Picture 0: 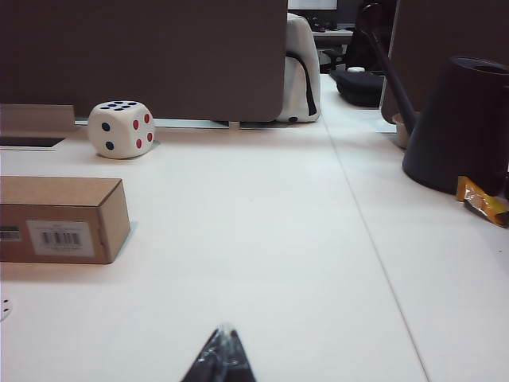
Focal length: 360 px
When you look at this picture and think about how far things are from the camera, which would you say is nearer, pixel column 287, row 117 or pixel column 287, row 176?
The closer one is pixel column 287, row 176.

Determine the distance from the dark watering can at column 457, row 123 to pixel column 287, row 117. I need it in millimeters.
Around 375 mm.

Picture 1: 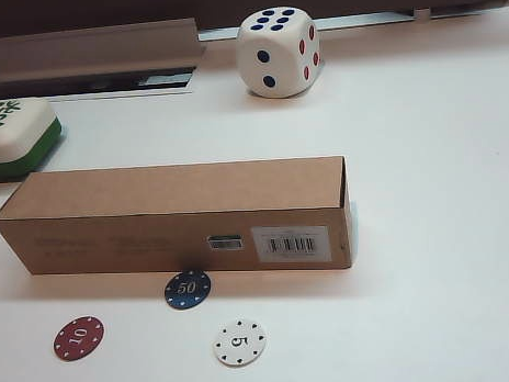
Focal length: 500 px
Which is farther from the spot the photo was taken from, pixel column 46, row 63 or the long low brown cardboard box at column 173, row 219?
The more distant is pixel column 46, row 63.

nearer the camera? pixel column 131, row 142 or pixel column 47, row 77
Pixel column 131, row 142, it seems.

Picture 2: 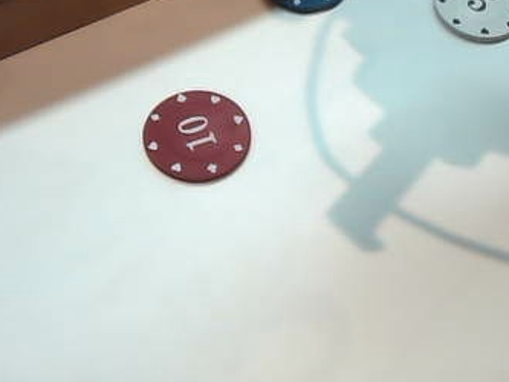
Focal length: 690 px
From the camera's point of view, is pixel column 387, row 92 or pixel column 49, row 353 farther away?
Pixel column 387, row 92 is further.

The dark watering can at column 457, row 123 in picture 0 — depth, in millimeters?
It's 491 mm away.

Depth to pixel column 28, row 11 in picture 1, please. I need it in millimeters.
812 mm or so.

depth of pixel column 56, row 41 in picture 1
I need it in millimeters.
798 mm from the camera.

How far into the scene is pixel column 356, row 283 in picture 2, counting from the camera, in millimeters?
Maybe 228 mm.

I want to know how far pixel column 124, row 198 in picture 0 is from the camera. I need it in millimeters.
Depth: 403 mm.

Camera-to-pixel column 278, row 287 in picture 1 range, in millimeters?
The depth is 398 mm.

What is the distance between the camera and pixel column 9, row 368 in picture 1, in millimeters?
I'd say 395 mm.

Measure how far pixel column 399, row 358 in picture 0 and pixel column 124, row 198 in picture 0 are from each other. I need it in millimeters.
The distance is about 310 mm.

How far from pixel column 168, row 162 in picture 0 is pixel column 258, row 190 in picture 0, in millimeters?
Roughly 183 mm.

